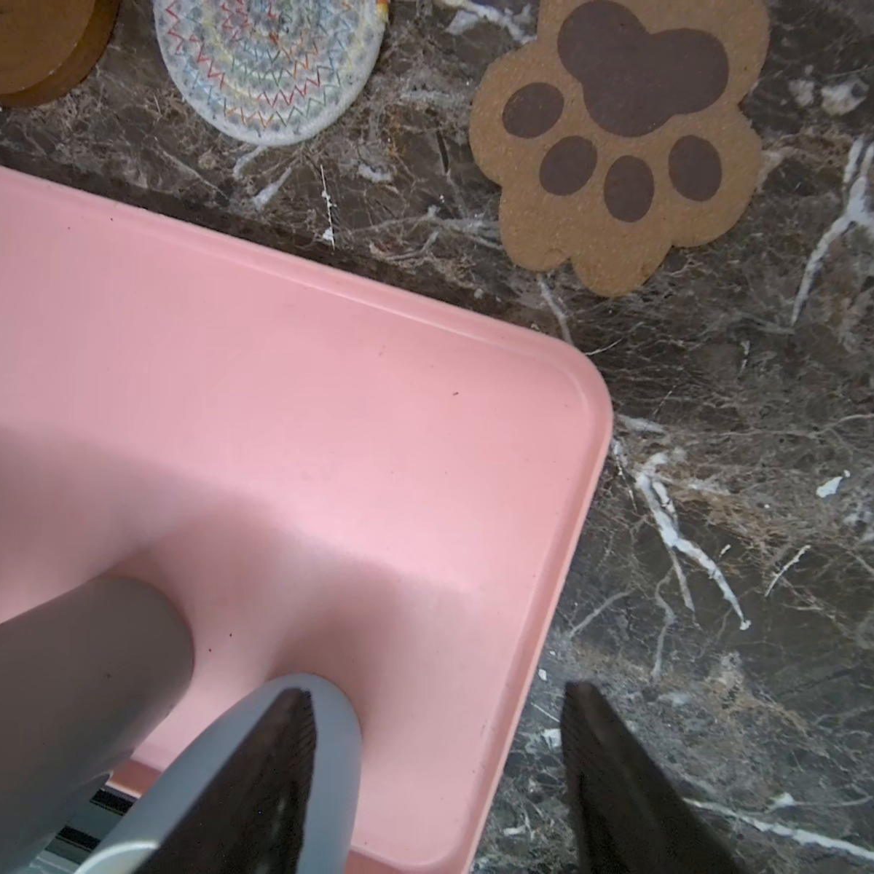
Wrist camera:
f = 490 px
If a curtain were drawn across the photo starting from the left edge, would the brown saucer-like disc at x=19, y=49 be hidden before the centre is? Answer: Yes
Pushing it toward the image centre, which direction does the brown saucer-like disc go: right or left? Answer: Right
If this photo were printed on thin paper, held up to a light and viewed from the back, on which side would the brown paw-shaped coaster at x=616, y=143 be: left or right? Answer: Left
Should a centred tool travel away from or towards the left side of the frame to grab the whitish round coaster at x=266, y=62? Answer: Towards
